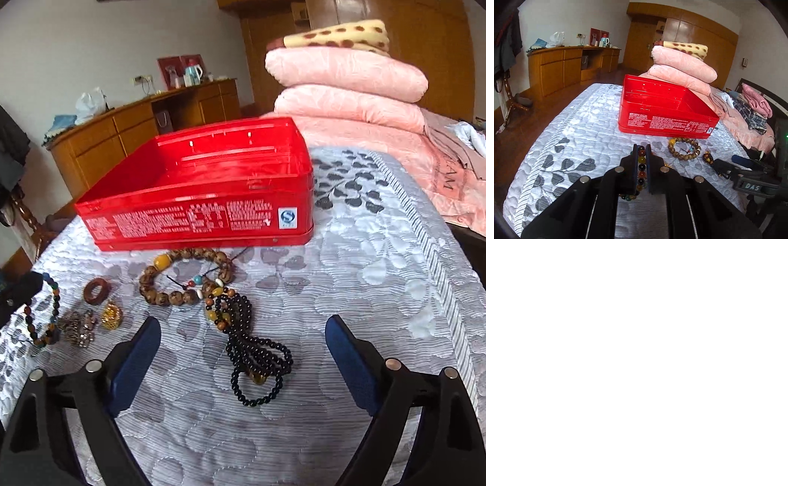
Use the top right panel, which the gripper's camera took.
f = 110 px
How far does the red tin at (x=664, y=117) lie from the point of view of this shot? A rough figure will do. 21cm.
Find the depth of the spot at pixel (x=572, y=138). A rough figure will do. 18cm.
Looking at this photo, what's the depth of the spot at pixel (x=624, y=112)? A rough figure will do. 20cm.
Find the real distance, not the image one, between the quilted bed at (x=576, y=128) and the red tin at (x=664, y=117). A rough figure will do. 18cm.
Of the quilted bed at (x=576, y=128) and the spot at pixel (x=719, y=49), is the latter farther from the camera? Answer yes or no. Yes.
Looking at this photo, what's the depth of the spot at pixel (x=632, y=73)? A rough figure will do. 303cm.
